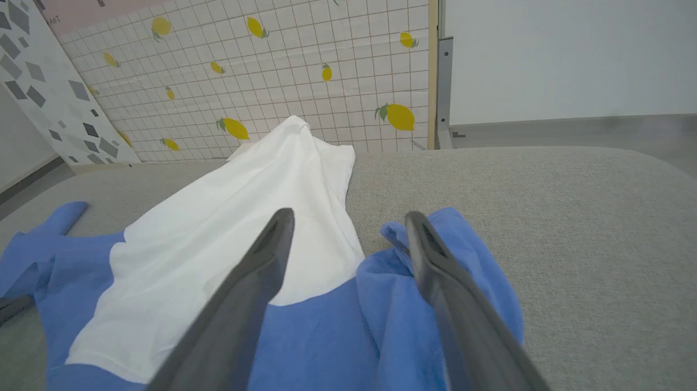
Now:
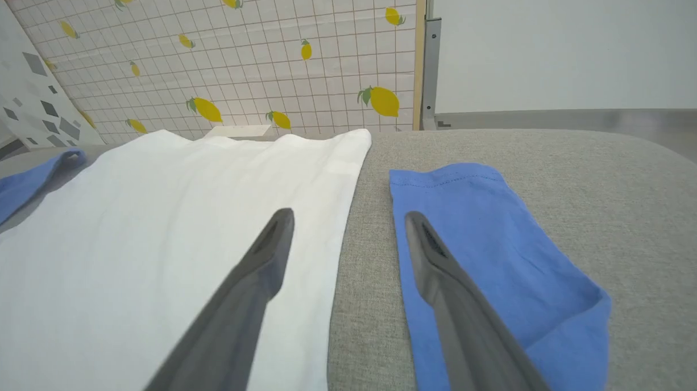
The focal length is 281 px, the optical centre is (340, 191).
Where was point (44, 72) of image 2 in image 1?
[87, 98]
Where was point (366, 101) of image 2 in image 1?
[383, 117]
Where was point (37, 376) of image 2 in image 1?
[138, 358]
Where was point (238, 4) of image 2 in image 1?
[264, 34]
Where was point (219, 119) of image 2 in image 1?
[246, 137]
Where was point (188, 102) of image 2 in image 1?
[218, 122]
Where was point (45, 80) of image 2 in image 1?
[87, 105]
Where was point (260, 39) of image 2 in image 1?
[284, 64]
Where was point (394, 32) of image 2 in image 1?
[408, 53]
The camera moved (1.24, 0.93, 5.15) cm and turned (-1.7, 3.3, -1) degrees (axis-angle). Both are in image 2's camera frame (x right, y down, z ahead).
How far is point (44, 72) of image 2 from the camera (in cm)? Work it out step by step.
In image 1: (87, 98)
Lens distortion: too large to triangulate
Depth ≈ 97.0 cm
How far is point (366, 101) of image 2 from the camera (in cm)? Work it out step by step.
In image 1: (383, 117)
Lens distortion: small
Corrected for the turn = (383, 117) rotated by (1.7, -3.3, 1) degrees = (368, 109)
Disparity in y = 109 - 101 = 8 px, too small to triangulate
Depth ≈ 83.1 cm
